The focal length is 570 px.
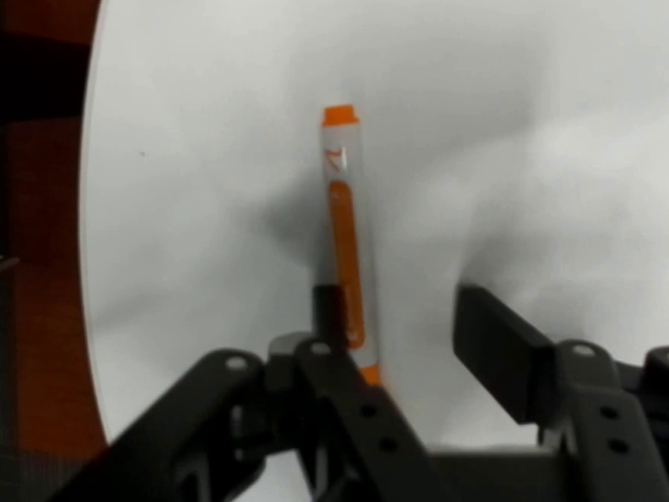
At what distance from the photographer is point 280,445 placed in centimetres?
11.9

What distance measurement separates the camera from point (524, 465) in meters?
0.094

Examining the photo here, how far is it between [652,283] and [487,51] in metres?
0.082

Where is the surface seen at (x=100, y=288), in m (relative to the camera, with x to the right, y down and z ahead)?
(-0.073, 0.012, 0.171)

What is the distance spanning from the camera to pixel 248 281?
0.562 feet

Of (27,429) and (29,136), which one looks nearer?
(29,136)

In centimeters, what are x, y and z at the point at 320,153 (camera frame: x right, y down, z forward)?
(-0.4, -2.8, 16.1)

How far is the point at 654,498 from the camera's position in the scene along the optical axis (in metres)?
0.077

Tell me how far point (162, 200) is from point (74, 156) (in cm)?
85.7

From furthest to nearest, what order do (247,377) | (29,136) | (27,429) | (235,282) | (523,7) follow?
(27,429) > (29,136) > (235,282) > (523,7) > (247,377)

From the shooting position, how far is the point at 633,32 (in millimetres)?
153

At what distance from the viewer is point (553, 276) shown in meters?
0.170

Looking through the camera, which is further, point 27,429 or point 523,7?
point 27,429

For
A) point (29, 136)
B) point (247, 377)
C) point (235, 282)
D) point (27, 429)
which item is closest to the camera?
point (247, 377)

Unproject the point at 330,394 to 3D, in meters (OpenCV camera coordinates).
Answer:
(-0.001, 0.026, 0.101)

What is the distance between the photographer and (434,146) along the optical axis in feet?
0.527

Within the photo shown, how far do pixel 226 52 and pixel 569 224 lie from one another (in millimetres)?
108

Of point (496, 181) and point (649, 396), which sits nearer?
point (649, 396)

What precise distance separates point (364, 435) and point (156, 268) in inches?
4.03

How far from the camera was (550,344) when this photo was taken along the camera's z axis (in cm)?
13.0

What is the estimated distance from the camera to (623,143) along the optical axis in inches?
6.30

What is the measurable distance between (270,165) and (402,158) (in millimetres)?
37
